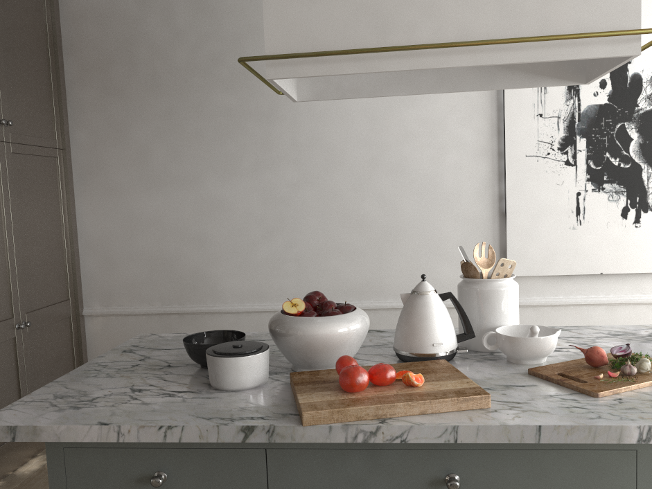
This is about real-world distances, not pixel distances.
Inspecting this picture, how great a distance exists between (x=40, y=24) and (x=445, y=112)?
2078 mm

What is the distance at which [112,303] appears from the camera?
335 cm

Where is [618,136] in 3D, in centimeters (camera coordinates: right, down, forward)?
(139, -52, 293)

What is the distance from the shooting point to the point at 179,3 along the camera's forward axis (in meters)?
3.17

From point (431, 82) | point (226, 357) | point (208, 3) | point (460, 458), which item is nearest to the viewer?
point (460, 458)

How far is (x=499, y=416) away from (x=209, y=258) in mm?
2259

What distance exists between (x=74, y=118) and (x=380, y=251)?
1765mm

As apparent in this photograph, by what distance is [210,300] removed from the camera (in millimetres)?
3279

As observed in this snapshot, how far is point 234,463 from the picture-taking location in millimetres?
1364

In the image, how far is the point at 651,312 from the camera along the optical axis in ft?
9.89

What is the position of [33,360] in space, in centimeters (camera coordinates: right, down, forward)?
(-140, 56, 295)

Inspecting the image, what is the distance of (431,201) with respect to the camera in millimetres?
3097

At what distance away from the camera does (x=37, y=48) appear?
3.08 metres

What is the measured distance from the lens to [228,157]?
320 centimetres

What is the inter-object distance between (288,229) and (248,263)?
0.28m

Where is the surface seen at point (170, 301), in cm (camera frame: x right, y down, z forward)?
(-83, 31, 331)

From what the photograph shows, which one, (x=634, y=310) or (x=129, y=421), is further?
(x=634, y=310)

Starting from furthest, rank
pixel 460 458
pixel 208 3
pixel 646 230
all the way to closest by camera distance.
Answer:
pixel 208 3 → pixel 646 230 → pixel 460 458

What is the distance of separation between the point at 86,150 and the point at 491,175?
2.12m

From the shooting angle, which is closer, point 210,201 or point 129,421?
point 129,421

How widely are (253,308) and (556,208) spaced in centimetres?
161

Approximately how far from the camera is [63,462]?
141cm

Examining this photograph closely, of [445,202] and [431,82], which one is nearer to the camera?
[431,82]
